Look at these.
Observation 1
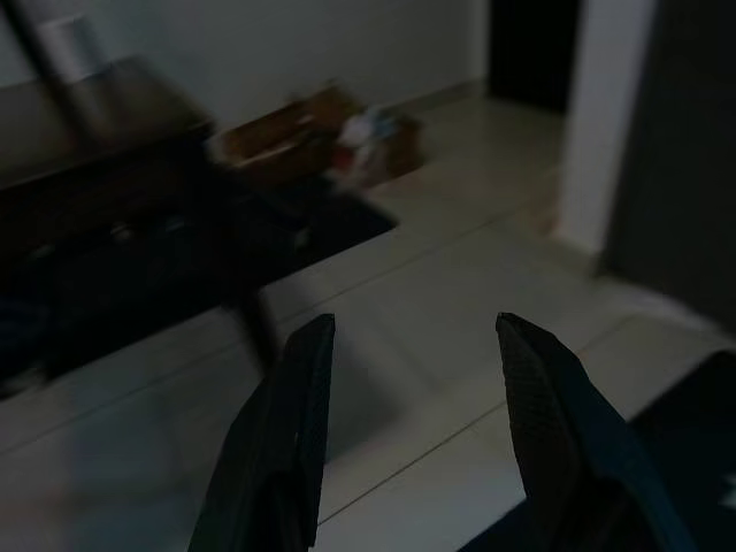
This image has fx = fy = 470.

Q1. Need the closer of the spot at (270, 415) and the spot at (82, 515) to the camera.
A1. Looks like the spot at (270, 415).

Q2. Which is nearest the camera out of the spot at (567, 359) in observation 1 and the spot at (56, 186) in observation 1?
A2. The spot at (567, 359) in observation 1 sits closer.

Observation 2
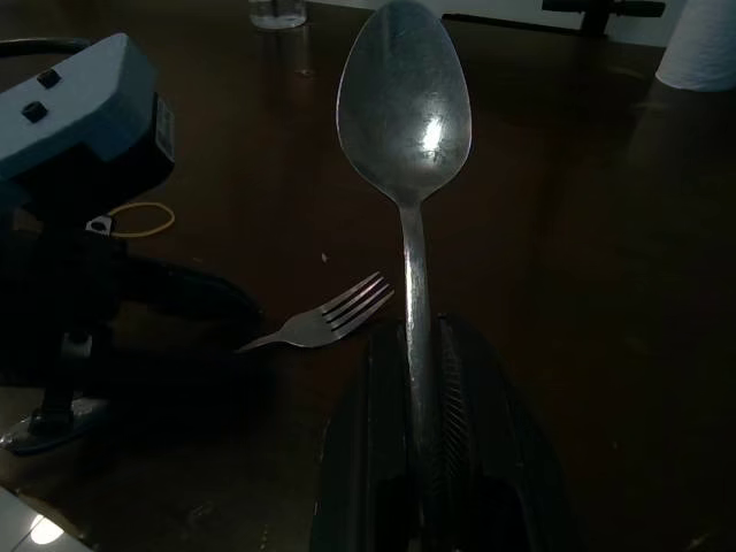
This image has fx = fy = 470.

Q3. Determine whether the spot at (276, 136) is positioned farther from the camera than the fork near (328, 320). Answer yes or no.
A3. Yes

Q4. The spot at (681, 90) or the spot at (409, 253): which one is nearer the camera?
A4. Pretty sure it's the spot at (409, 253).

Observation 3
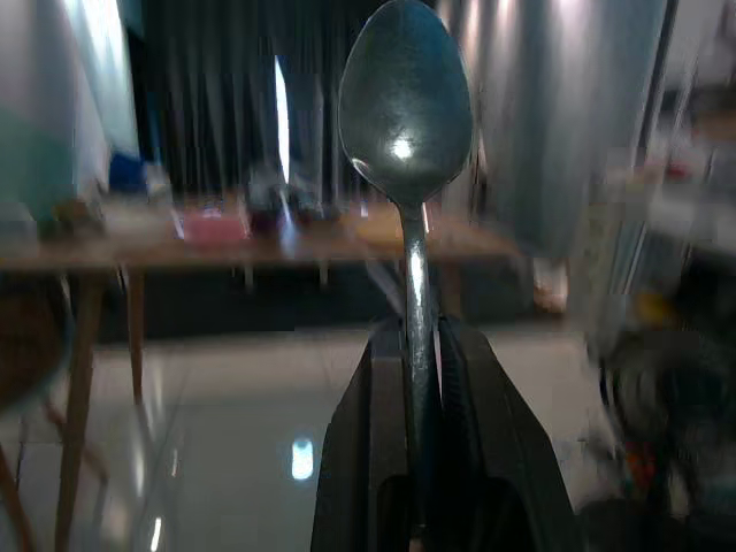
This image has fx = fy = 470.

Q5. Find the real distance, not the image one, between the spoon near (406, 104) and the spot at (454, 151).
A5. It comes to 0.018 metres.

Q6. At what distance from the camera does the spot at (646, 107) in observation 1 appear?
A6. Close to 0.891 metres.

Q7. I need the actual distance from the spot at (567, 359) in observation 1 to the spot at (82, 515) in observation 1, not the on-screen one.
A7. Around 1.074 metres.

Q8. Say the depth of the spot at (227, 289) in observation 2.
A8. Roughly 0.210 metres from the viewpoint.

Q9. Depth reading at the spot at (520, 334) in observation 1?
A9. That's 0.096 metres.

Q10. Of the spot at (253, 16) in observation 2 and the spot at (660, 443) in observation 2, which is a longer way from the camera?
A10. Looks like the spot at (253, 16) in observation 2.

